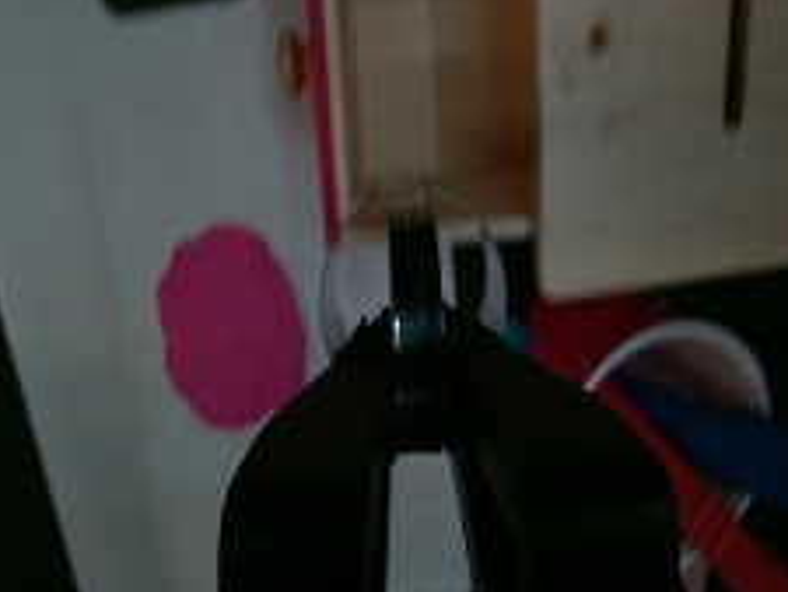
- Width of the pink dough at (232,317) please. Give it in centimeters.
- 8.2 centimeters.
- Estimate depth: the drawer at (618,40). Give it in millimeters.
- 197 millimeters.
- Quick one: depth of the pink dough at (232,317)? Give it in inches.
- 13.2 inches.
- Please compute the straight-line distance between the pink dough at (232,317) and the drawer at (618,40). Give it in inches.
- 9.4 inches.
